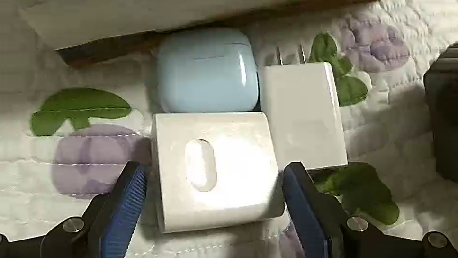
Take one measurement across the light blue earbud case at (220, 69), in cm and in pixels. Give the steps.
Actual size ≈ 4.9 cm
Opposite edges: (155, 71), (256, 69)
Size in pixels = sqrt((256 - 155)^2 + (71 - 69)^2) = 101 px
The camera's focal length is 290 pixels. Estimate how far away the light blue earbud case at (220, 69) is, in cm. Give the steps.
Depth = focal length * actual size / size in pixels = 290 * 4.9 / 101 = 14.1 cm
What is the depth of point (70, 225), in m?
0.071
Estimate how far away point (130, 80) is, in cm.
14.8
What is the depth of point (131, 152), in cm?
13.1
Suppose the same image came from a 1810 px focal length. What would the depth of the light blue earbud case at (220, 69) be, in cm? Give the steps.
Depth = focal length * actual size / size in pixels = 1810 * 4.9 / 101 = 87.8 cm
